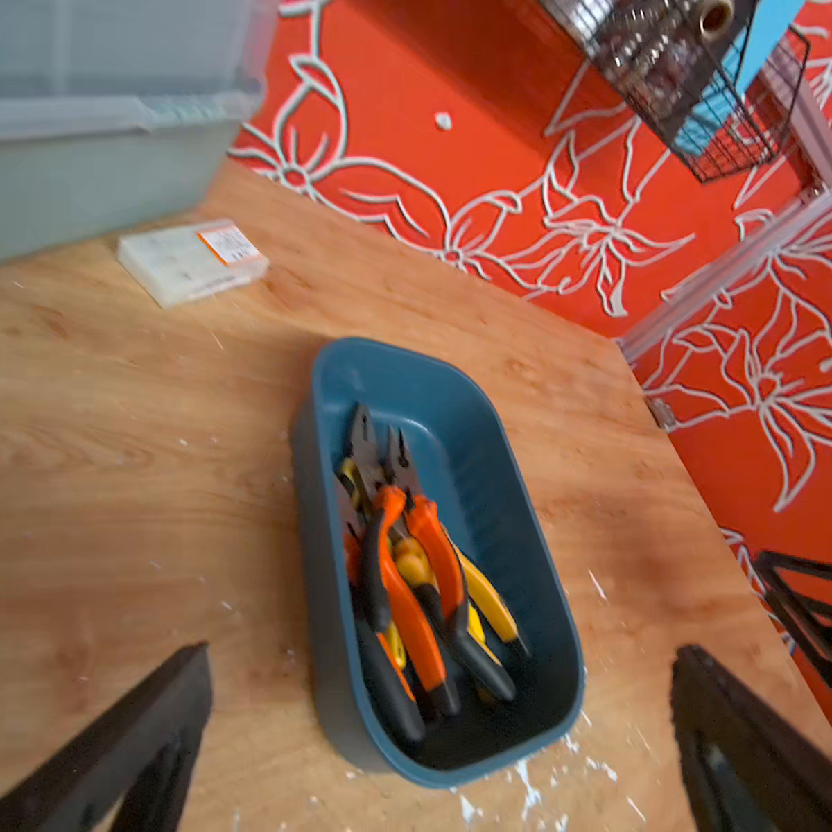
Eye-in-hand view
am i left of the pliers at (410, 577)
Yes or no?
no
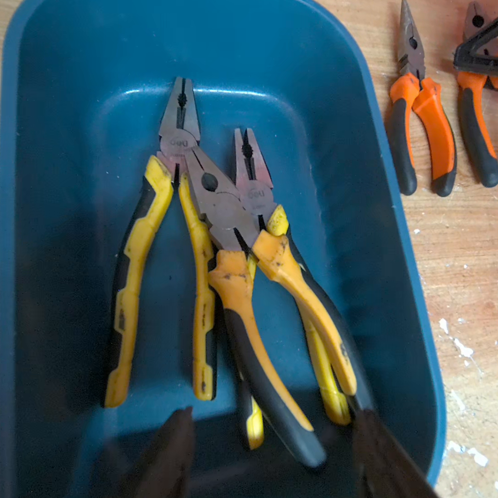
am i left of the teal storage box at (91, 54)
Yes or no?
no
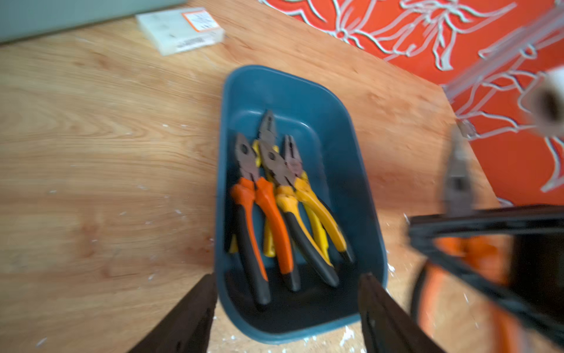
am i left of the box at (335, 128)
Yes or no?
yes
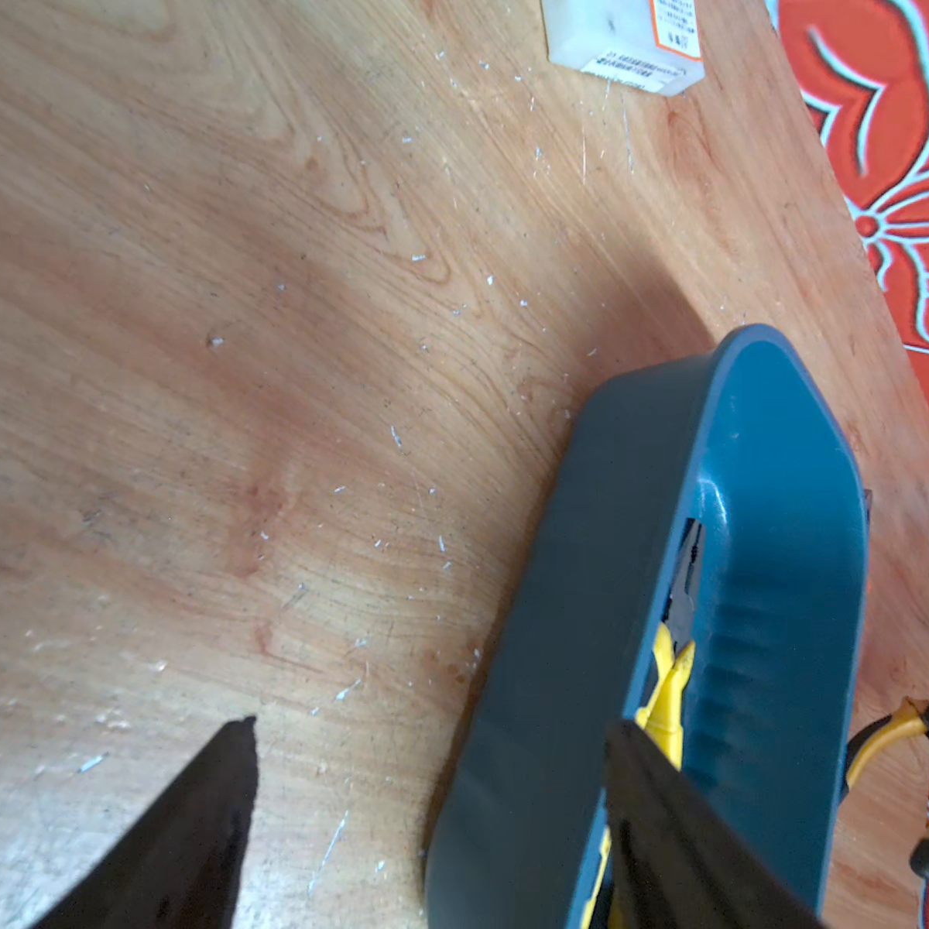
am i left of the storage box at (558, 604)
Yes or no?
yes
